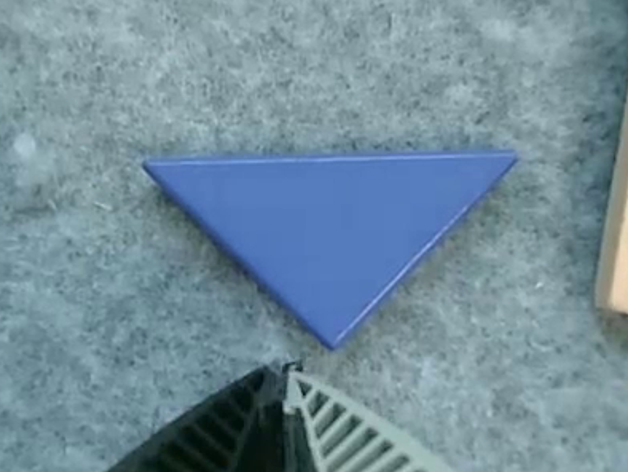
Distance from point <388, 10> to point <529, 461> (millimetres)?
About 82 mm apart.
Find the depth of point <523, 372>. In millimetres, please.
I'd say 124 mm.
Say the depth of point <456, 155>. In millimetres, please.
It's about 120 mm away.
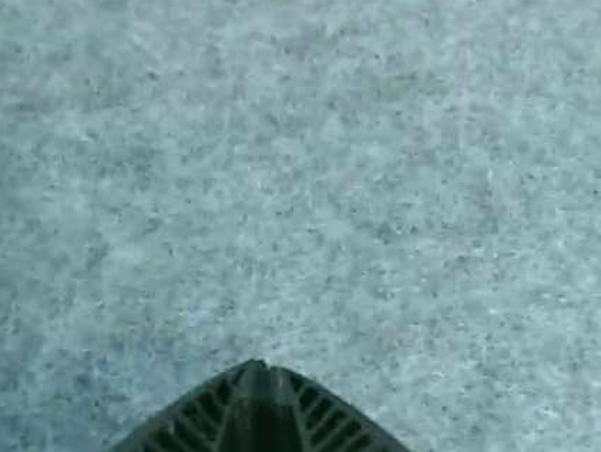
Distance from point <212, 113> to point <298, 33> (millimetres)?
About 36 mm apart.
Find the depth of point <66, 89>. In millimetres, please.
I'd say 179 mm.
Say the depth of point <510, 134>. In millimetres, please.
It's about 179 mm away.
